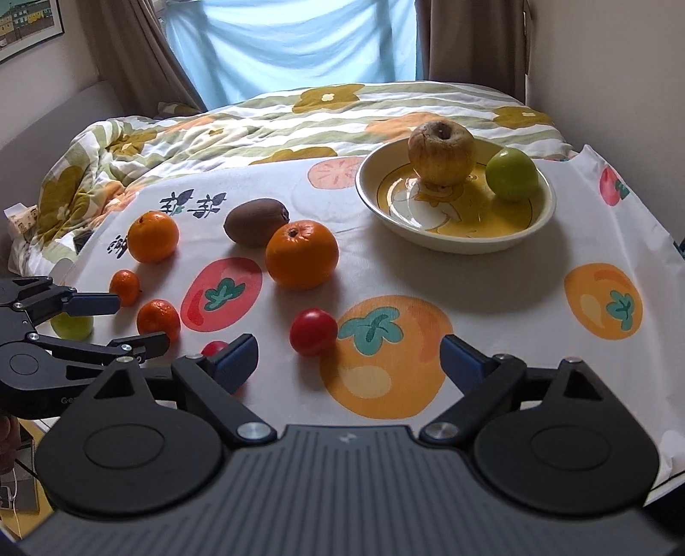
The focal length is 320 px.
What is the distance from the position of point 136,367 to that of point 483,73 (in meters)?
1.646

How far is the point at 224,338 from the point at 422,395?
154 mm

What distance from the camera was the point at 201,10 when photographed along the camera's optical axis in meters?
1.148

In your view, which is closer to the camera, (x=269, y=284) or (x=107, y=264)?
(x=269, y=284)

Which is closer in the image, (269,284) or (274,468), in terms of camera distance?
(274,468)

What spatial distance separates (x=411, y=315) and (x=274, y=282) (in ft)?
0.391

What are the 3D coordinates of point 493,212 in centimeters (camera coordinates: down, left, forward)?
(-5.0, -14.6, 29.0)

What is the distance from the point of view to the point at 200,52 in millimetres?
1330

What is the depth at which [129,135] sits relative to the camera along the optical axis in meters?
1.156

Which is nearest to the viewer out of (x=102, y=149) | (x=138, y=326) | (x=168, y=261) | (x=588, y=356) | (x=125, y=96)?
(x=588, y=356)

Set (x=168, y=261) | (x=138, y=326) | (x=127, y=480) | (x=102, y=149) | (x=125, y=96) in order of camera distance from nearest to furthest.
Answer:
1. (x=127, y=480)
2. (x=138, y=326)
3. (x=168, y=261)
4. (x=102, y=149)
5. (x=125, y=96)

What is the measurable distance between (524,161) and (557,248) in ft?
0.300

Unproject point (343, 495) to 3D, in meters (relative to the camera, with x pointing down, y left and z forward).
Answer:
(0.037, 0.000, 0.041)

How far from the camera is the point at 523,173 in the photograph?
268 mm

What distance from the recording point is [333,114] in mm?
1018

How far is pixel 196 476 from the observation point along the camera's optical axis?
0.132 feet

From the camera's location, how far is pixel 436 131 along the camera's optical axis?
0.295 metres

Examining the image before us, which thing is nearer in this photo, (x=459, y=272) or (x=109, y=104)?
(x=459, y=272)

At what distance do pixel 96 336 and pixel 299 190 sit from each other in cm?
28.3

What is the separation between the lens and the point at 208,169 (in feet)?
2.965

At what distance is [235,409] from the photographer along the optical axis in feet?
0.212

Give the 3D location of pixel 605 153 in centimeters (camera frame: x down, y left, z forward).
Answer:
(-35.3, -83.9, 73.1)

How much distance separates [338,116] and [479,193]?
32.30 inches
